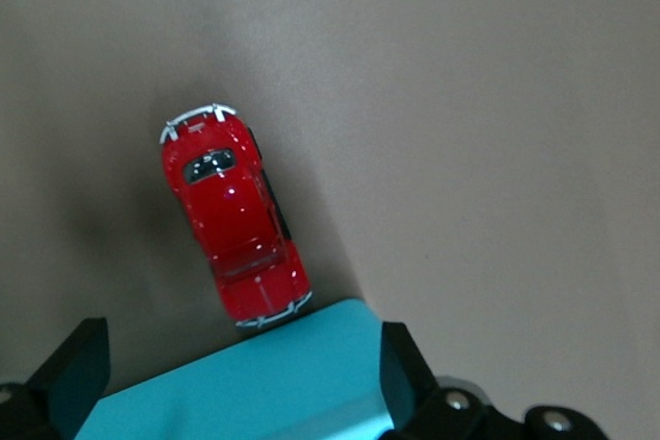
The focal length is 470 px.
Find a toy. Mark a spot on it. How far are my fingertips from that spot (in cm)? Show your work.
Where the fingertips would meet: pixel (249, 333), depth ≈ 16.4 cm
Toy: pixel (211, 154), depth ≈ 20.9 cm
Ahead = object depth − fingertip depth = 20.9 − 16.4 = 4.5 cm
Right of the fingertips ≈ -2.0 cm
Down from the fingertips ≈ -6.5 cm
Straight-line distance = √(ahead² + right² + down²) = √(4.5² + (-2.0)² + (-6.5)²) = 8.2 cm
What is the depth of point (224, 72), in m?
0.231
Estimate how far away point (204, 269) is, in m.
0.248
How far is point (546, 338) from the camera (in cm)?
28.0
